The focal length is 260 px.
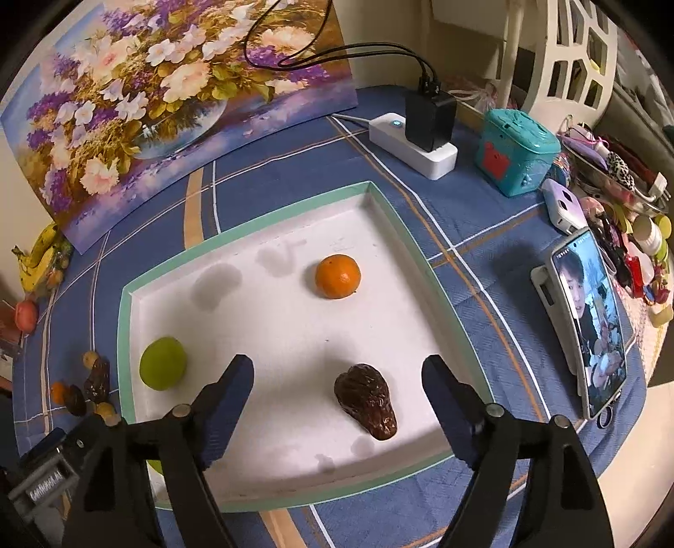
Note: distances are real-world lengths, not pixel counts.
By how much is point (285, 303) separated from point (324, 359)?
5.8 centimetres

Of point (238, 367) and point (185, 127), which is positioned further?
point (185, 127)

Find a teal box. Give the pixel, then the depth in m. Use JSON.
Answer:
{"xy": [516, 152], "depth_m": 0.187}

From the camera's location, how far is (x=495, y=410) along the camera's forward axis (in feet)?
0.219

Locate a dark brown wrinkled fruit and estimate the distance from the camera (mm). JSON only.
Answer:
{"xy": [366, 401], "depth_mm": 148}

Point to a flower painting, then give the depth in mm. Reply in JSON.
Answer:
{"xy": [168, 97], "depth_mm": 229}

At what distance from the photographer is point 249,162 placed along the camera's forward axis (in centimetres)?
31.0

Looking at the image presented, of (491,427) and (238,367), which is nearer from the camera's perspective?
(491,427)

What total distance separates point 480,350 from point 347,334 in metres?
0.107

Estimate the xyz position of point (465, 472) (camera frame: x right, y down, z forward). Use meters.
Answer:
(0.095, 0.134, 0.136)

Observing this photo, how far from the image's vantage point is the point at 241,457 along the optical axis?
0.160 m

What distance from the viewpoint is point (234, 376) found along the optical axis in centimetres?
8.7

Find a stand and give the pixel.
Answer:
(560,318)

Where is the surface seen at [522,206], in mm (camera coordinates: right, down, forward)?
(212, -94, 227)

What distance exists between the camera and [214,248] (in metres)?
0.229

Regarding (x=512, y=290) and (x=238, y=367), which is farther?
(x=512, y=290)

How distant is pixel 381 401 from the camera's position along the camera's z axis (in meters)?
0.147

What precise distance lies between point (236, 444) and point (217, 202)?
0.853 feet

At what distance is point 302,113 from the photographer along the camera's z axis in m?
0.329

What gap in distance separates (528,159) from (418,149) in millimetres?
123

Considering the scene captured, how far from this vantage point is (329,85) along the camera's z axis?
306mm
